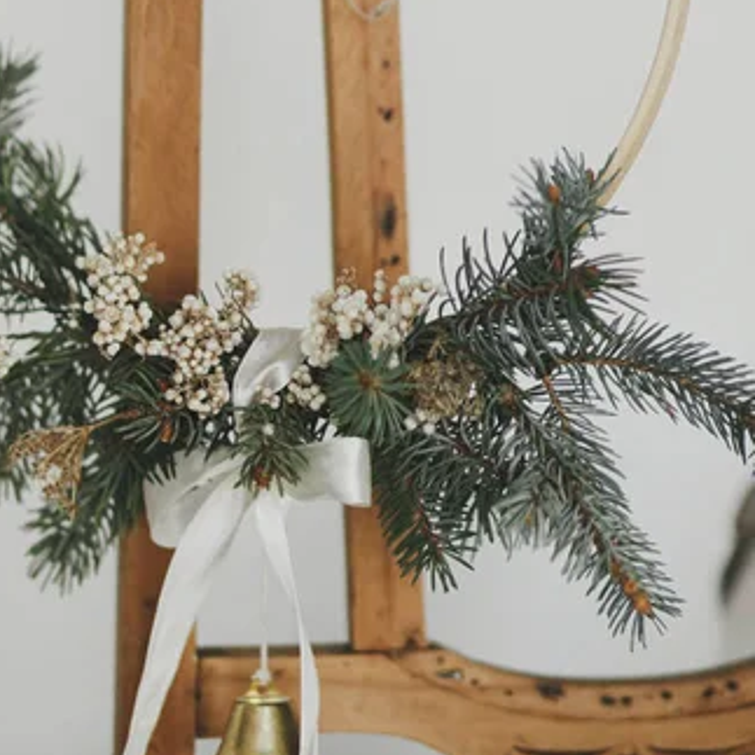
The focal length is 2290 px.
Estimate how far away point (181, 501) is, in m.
0.926
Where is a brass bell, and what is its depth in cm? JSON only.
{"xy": [258, 742], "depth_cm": 90.3}
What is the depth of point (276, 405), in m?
0.895
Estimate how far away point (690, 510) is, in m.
1.018
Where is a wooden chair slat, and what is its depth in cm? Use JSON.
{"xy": [171, 230], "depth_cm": 98.1}
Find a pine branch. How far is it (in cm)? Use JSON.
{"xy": [583, 517], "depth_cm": 86.9}
